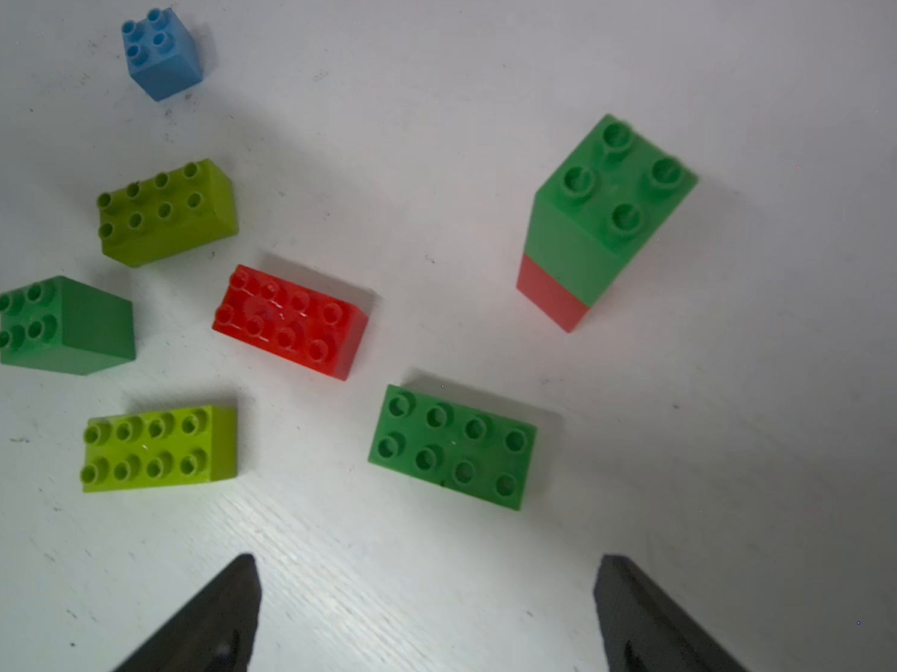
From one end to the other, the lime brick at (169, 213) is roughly 0.068 meters.
